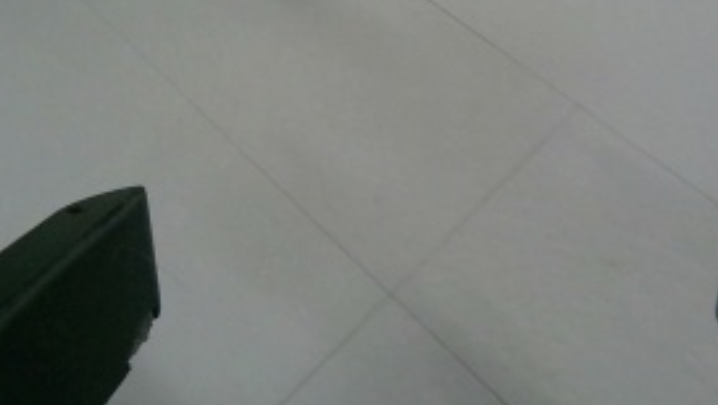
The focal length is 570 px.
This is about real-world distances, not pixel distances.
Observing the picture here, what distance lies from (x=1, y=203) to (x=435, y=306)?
143mm

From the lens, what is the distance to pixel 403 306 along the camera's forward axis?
0.17 m

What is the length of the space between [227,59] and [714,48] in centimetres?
17.8

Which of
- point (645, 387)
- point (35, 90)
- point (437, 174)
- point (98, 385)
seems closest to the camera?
point (98, 385)

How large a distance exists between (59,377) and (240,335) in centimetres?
10.0

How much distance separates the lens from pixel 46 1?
0.22 meters

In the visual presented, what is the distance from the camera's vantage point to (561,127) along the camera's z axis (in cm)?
19.1

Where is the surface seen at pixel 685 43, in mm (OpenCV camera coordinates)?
(120, -59, 202)

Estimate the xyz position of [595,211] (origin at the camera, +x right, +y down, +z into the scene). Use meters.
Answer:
(0.075, 0.003, 0.178)

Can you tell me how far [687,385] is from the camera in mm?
156

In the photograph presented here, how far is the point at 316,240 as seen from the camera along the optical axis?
17.9 cm

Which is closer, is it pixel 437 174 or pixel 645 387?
pixel 645 387

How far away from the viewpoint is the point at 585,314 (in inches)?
6.50

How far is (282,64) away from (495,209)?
0.09 m

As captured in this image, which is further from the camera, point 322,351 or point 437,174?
point 437,174

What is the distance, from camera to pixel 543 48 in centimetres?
20.4

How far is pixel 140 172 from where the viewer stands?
0.628 ft

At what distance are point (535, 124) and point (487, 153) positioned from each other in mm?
20

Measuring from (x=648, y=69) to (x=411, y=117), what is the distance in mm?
88

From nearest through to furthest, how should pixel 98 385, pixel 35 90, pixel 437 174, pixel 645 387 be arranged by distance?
1. pixel 98 385
2. pixel 645 387
3. pixel 437 174
4. pixel 35 90

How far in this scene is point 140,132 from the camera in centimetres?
19.8

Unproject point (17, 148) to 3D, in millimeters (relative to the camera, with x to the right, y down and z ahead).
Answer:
(-116, -18, 197)
